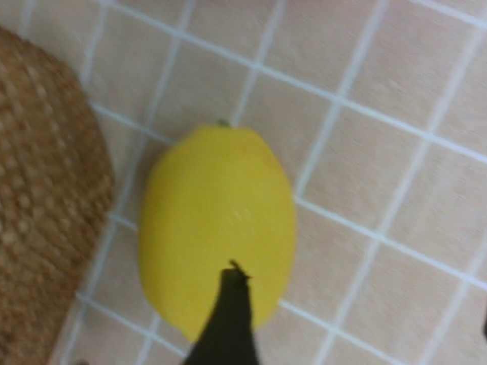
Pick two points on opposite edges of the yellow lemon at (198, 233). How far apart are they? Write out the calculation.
Actual size ≈ 6.2 cm
Opposite edges: (138, 233), (296, 233)
Apparent size = 296 - 138 = 158 px
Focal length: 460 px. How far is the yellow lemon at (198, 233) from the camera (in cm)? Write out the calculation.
Depth = focal length × actual size / apparent size = 460 × 6.2 / 158 = 18.1 cm
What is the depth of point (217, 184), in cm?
16.7
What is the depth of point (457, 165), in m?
0.190
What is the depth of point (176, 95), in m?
0.219
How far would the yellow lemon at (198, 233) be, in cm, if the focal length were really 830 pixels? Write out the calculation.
Depth = focal length × actual size / apparent size = 830 × 6.2 / 158 = 32.6 cm
